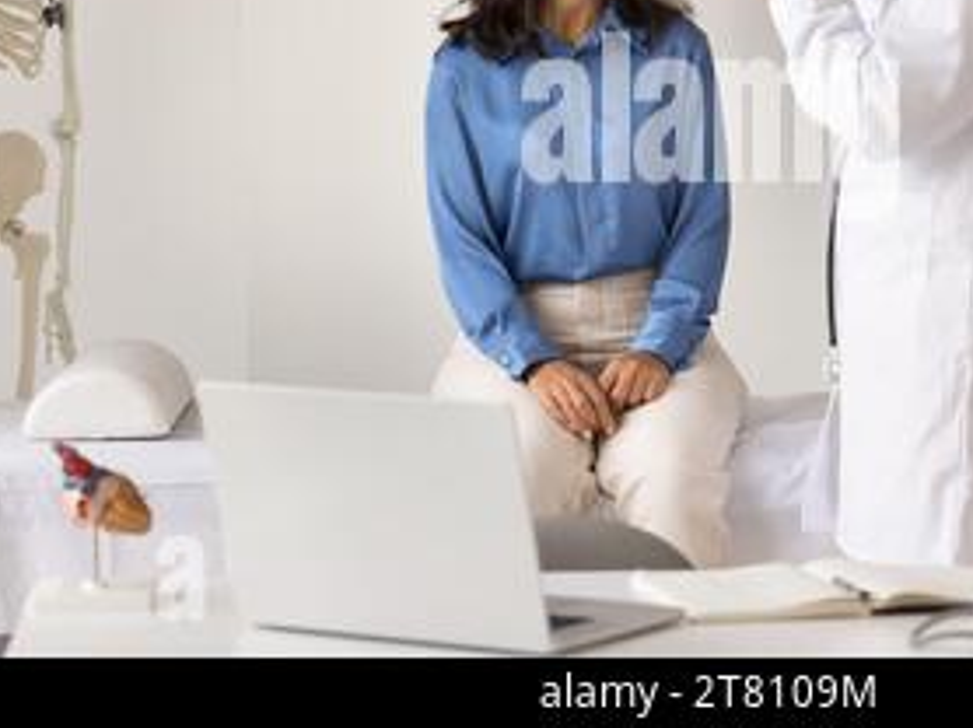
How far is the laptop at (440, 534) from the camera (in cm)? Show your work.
Edge pixels: (225, 570), (678, 613)
Real span ≈ 35.4 cm
Span in pixels = √((678 − 225)² + (613 − 570)²) = 455 px
Focal length ≈ 2790 px
Distance = focal length × real span / span in pixels = 2790 × 35.4 / 455 = 217.1 cm
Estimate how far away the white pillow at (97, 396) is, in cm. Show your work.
Edge pixels: (30, 400), (194, 400)
Real span ≈ 25.2 cm
Span in pixels = 194 − 30 = 164 px
Distance = focal length × real span / span in pixels = 2790 × 25.2 / 164 = 428.7 cm
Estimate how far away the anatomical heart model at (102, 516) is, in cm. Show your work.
Edge pixels: (57, 441), (101, 584)
Real span ≈ 13.6 cm
Span in pixels = √((101 − 57)² + (584 − 441)²) = 150 px
Distance = focal length × real span / span in pixels = 2790 × 13.6 / 150 = 253.0 cm
